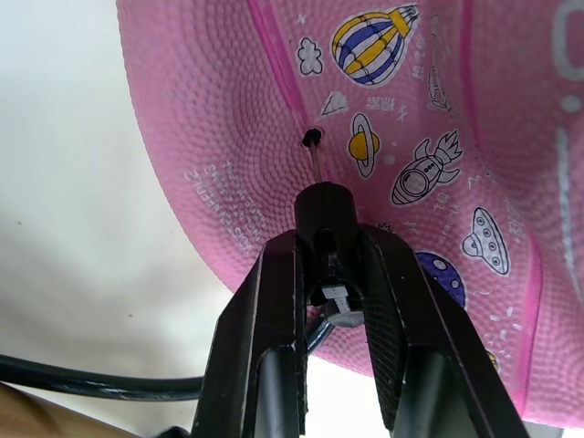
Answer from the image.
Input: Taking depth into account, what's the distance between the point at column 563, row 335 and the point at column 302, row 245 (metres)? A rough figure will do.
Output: 0.07 metres
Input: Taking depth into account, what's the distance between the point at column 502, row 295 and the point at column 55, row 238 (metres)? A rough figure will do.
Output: 0.14 metres
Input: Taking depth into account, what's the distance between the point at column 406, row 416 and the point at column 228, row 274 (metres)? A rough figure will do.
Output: 0.07 metres
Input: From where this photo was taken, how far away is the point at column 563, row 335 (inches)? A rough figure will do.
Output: 4 inches
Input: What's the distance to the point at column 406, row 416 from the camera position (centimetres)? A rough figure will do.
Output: 6 centimetres
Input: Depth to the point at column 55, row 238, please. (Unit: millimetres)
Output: 115 millimetres
